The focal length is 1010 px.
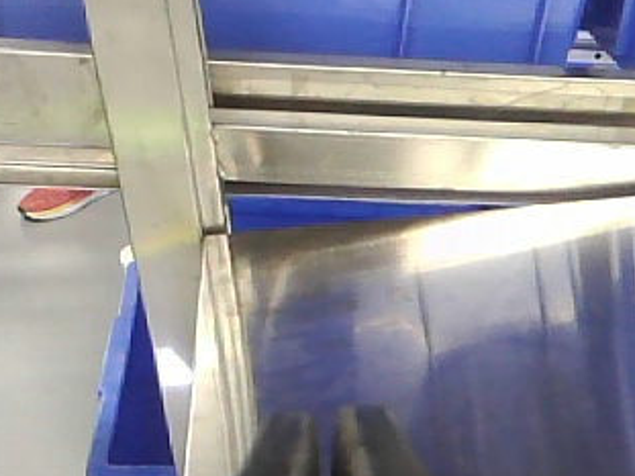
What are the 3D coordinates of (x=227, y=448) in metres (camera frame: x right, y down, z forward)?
(-0.041, 0.097, 0.470)

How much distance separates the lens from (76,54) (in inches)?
25.61

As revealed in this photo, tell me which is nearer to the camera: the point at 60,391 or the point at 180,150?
the point at 180,150

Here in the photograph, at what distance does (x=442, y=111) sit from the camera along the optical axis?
0.699m

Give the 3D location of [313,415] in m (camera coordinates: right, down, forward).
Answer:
(-0.002, 0.089, 0.508)

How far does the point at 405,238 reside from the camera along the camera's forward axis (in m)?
0.645

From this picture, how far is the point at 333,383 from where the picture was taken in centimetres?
52.7

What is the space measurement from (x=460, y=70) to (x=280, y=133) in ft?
0.440

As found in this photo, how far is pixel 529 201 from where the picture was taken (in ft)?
2.270

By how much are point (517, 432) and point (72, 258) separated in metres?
1.797

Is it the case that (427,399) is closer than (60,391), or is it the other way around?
(427,399)

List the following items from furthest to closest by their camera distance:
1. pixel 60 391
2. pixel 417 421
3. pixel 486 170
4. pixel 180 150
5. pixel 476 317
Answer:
pixel 60 391
pixel 486 170
pixel 180 150
pixel 476 317
pixel 417 421

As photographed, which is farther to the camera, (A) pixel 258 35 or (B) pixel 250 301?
(A) pixel 258 35

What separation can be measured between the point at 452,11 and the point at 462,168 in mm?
120

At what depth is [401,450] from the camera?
0.112 m

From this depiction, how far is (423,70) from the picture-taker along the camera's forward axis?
681mm

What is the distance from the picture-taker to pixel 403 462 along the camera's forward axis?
0.109 metres

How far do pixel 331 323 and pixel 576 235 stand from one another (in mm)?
175

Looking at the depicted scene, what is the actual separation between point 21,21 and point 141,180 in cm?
15.0

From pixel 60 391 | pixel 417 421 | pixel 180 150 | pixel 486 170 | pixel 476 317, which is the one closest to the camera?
pixel 417 421

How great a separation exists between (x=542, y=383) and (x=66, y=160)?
1.210 ft

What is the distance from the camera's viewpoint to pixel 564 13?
0.719m

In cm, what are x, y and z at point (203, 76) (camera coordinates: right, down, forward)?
(-6.9, -9.9, 61.6)
